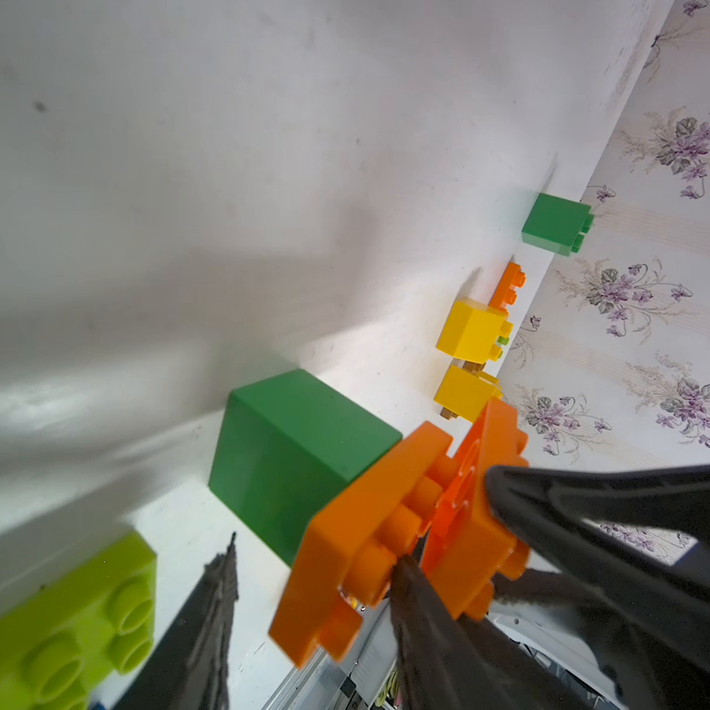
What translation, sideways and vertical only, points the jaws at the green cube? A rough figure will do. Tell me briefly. Adjust 5 mm left and 24 mm up.
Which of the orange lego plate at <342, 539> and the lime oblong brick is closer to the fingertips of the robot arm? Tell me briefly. Looks like the orange lego plate.
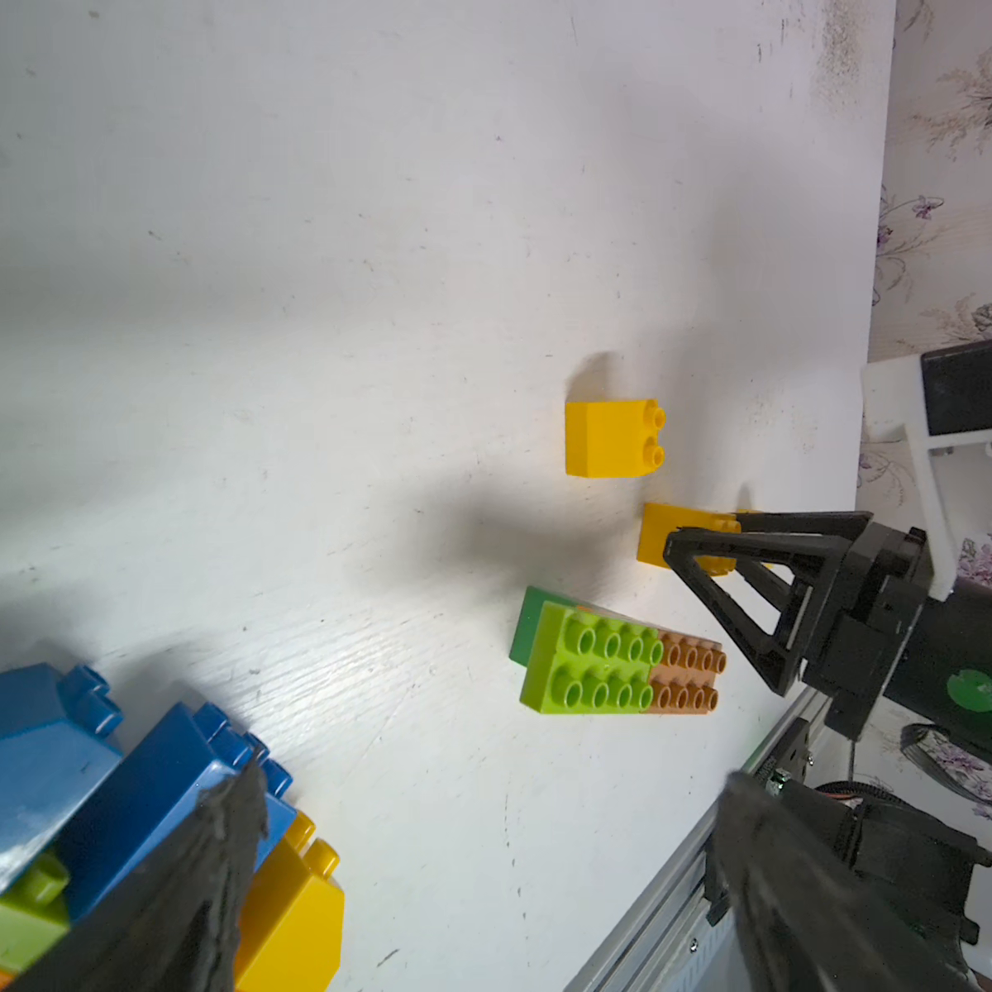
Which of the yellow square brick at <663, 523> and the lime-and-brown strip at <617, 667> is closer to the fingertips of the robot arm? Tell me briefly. Looks like the lime-and-brown strip.
